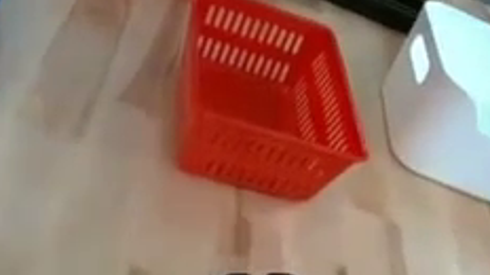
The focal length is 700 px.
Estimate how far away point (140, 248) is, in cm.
37.3
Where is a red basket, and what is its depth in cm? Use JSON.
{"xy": [271, 138], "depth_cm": 40.6}
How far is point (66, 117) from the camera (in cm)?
42.4
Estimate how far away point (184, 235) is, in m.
0.39
